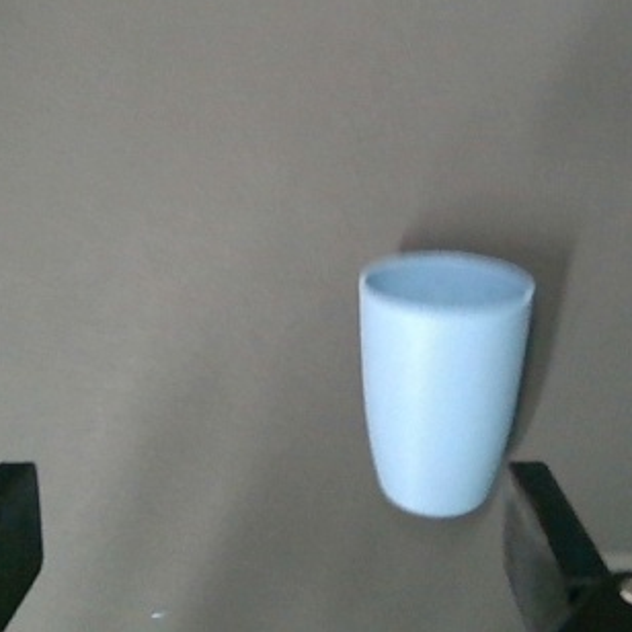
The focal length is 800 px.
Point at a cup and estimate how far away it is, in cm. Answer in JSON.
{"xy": [446, 384], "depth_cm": 35.4}
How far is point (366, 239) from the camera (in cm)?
39.9
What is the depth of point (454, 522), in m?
0.41
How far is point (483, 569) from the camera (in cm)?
41.3
